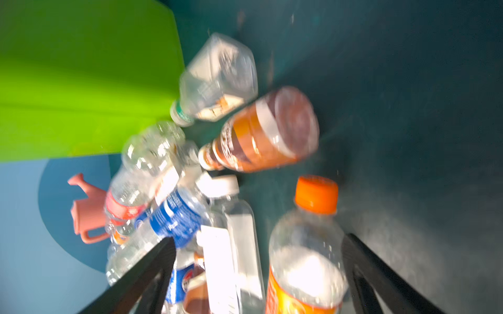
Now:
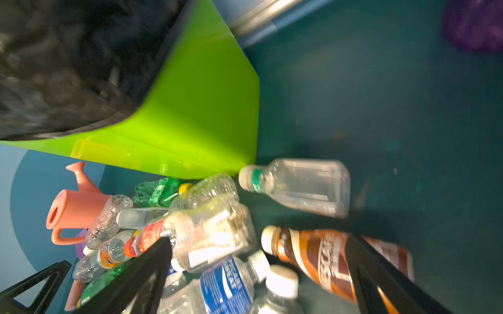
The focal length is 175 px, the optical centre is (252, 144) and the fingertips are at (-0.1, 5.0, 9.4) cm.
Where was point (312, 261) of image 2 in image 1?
[220, 149]
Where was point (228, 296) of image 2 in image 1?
[170, 215]
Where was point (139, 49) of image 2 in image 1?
out of view
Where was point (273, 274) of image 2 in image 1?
[206, 181]
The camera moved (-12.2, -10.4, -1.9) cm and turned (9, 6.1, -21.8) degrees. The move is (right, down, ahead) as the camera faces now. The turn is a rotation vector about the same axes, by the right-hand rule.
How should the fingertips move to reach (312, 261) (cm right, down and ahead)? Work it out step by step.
Match in image 1: (220, 149)
Lens distortion: small
Corrected for the turn = (220, 149) rotated by (-9, -6.1, 21.8) degrees = (195, 160)
Disparity in x = 195 - 312 = -117 px
Pixels from centre = 195 - 252 = -57 px
Depth = (focal length × move right - pixels from centre × move ahead) / disparity = (175 × (-12.2) - (-57) × (-1.9)) / (-117) = (-2135 - 108.3) / (-117) = -2243.3 / (-117) = 19.2 cm
Right of the camera ≈ 6.6 cm
Down from the camera ≈ 12.0 cm
Offset = (right, down, depth) - fingertips = (6.6, 12.0, 19.2) - (-0.1, 5.0, 9.4) = (6.7, 7.0, 9.8) cm
Between the fingers? no
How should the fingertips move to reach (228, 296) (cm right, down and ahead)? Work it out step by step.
Match in image 1: (170, 215)
Lens distortion: small
Corrected for the turn = (170, 215) rotated by (-9, -6.1, 21.8) degrees = (110, 209)
Disparity in x = 110 - 228 = -118 px
Pixels from centre = 110 - 252 = -142 px
Depth = (focal length × move right - pixels from centre × move ahead) / disparity = (175 × (-12.2) - (-142) × (-1.9)) / (-118) = (-2135 - 269.8) / (-118) = -2404.8 / (-118) = 20.4 cm
Right of the camera ≈ -2.8 cm
Down from the camera ≈ 16.6 cm
Offset = (right, down, depth) - fingertips = (-2.8, 16.6, 20.4) - (-0.1, 5.0, 9.4) = (-2.7, 11.6, 11.0) cm
Between the fingers? no
